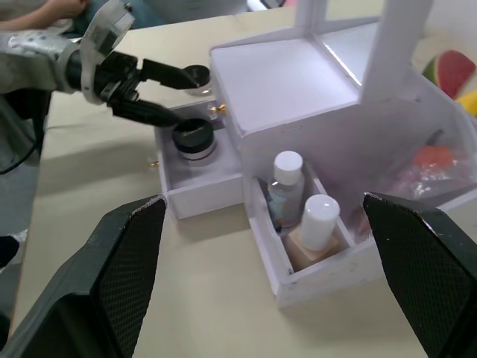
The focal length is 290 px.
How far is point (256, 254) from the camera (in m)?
0.326
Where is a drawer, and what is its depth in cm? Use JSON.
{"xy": [206, 186], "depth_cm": 32.5}
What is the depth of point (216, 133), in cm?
42.8
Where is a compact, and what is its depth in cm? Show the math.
Position in the image: (192, 136)
Edge pixels: (190, 119), (197, 160)
Apparent size = sqrt((197 - 190)^2 + (160 - 119)^2) = 42 px
Physical size ≈ 5.7 cm
Distance from the camera = focal length * physical size / apparent size = 290 * 5.7 / 42 = 39.4 cm
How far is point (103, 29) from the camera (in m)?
0.287
